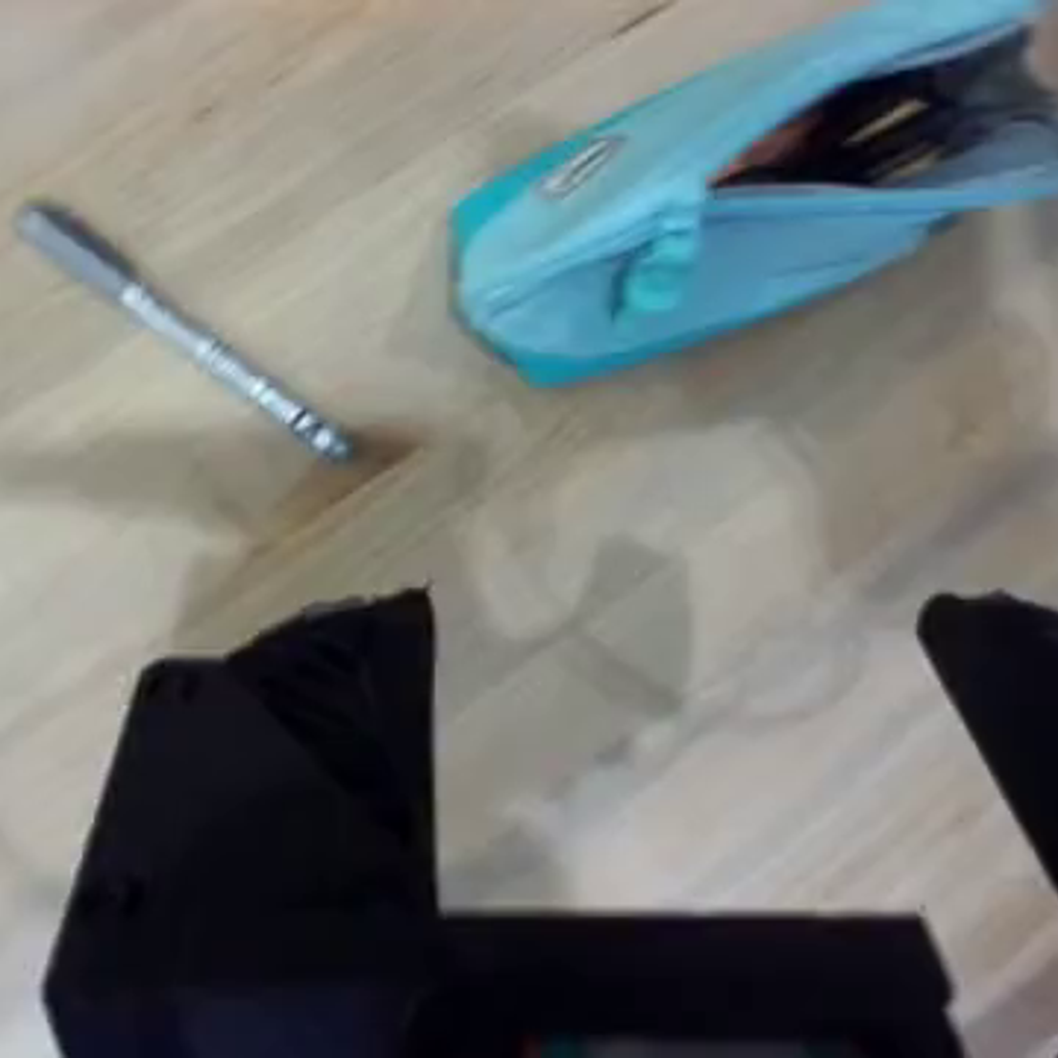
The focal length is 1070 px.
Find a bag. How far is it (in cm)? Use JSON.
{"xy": [718, 166], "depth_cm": 32.1}
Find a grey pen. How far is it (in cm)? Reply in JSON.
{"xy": [51, 230], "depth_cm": 37.2}
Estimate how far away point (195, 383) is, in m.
0.390
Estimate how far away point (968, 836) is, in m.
0.441
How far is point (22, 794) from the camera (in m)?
0.378
